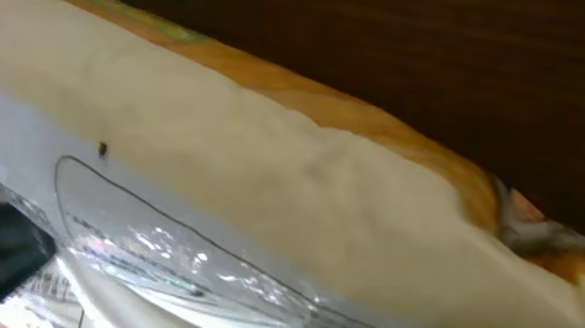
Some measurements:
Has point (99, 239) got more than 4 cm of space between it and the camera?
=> yes
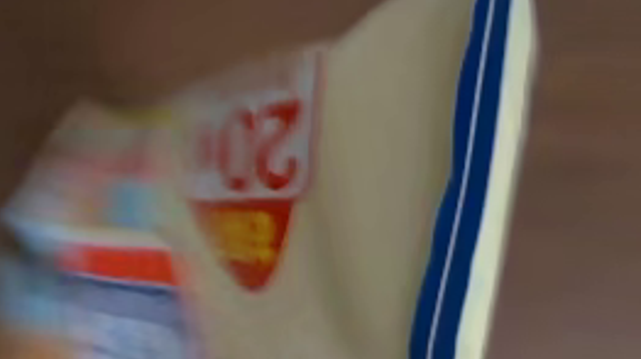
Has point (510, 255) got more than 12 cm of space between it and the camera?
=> yes
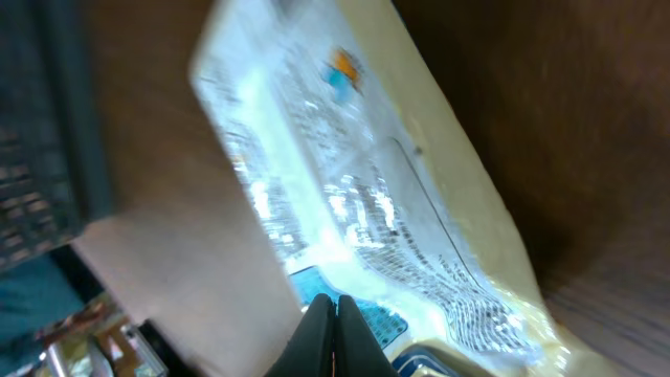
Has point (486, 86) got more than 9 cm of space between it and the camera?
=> yes
